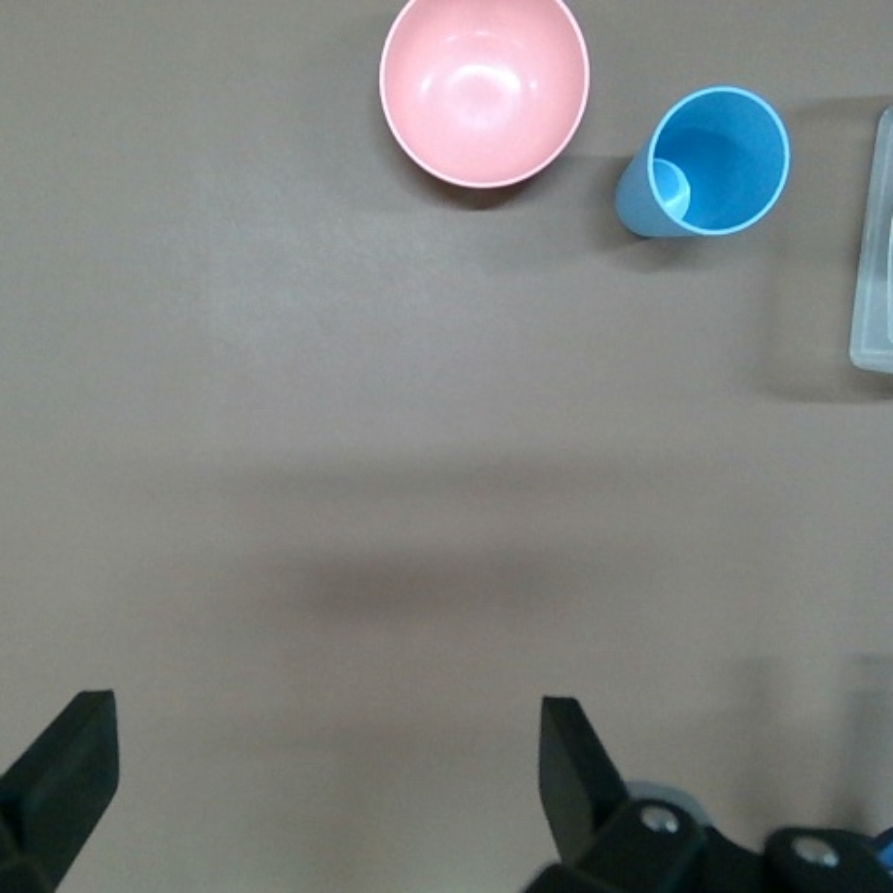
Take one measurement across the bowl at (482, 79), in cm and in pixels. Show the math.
Physical span ≈ 13.6 cm
Edge pixels: (380, 93), (586, 93)
Span in pixels = 586 - 380 = 206 px
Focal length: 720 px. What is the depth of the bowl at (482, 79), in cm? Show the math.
Distance from the camera = focal length × physical span / span in pixels = 720 × 13.6 / 206 = 47.5 cm
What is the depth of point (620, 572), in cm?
56.4
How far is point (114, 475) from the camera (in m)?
0.56
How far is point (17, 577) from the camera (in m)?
0.57
